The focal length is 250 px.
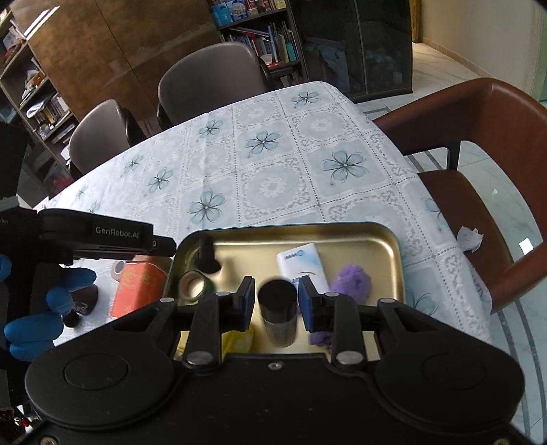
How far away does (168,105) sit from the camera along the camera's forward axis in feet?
3.368

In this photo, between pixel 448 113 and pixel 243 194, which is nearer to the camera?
pixel 243 194

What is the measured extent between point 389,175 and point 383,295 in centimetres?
19.8

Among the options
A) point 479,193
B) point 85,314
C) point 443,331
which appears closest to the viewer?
point 443,331

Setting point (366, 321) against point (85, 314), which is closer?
point (366, 321)

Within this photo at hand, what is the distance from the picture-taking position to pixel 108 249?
130 millimetres

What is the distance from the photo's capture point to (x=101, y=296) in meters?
0.392

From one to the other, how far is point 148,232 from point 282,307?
0.095 m

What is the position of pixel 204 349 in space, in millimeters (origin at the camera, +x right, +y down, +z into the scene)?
(-19, 33, 61)

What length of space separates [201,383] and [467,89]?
0.792 meters

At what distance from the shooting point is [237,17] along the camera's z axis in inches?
45.90

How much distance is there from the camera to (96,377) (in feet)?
0.134

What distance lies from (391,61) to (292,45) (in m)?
0.789

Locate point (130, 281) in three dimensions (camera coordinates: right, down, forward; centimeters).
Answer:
(-20.2, 8.0, 31.0)

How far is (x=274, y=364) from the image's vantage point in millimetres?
57

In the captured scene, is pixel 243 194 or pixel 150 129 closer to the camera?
pixel 243 194

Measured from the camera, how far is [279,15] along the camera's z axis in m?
1.229

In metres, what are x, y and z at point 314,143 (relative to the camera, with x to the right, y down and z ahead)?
(0.072, -0.152, 0.461)

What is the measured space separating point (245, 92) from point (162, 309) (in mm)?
1155

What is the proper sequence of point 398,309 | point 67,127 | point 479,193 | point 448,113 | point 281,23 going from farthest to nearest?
point 67,127
point 281,23
point 479,193
point 448,113
point 398,309

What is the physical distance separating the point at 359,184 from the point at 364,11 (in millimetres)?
1622

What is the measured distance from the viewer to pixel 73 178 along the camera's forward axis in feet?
3.678

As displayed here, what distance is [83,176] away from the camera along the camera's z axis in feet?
2.358
